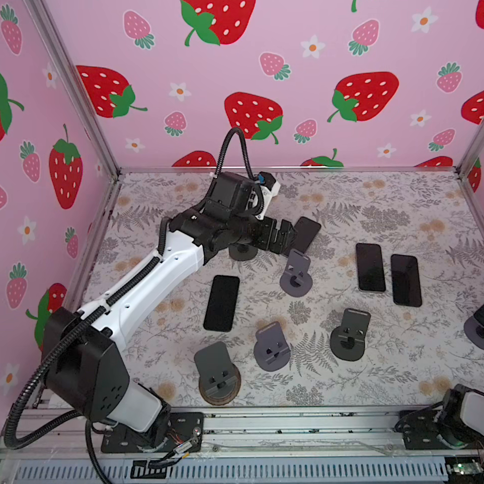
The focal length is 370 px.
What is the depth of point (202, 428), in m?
0.759
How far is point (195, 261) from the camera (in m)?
0.550
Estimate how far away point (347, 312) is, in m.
0.803
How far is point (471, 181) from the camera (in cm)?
124.5
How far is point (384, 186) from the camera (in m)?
1.196
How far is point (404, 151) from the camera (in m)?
1.228
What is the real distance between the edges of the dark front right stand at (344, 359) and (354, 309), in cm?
14.0
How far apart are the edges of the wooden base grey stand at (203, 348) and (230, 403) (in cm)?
15.9
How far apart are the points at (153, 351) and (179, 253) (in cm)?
45.3
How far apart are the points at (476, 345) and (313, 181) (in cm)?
63.6
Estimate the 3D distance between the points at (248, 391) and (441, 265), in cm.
61.5
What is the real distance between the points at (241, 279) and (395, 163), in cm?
68.3
